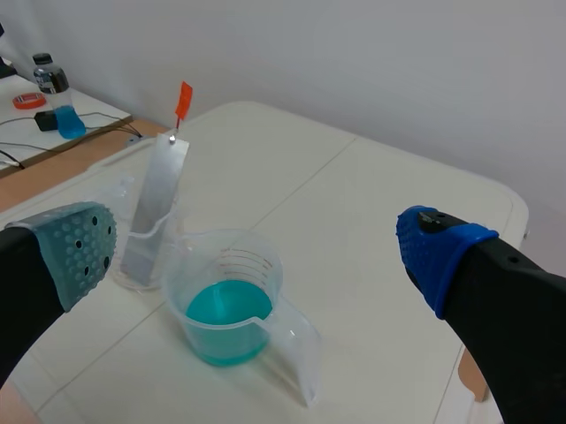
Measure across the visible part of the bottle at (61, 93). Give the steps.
Actual size ≈ 5.9 cm
Endpoints: (48, 99), (69, 90)
Size in pixels = √((69 - 48)² + (99 - 90)²) = 23 px
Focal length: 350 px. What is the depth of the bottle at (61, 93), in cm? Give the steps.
Depth = focal length × actual size / size in pixels = 350 × 5.9 / 23 = 89.8 cm
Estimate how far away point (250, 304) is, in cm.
32.3
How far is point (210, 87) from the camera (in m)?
0.842
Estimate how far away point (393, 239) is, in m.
0.426
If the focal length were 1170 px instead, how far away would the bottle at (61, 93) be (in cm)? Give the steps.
Depth = focal length × actual size / size in pixels = 1170 × 5.9 / 23 = 300.1 cm
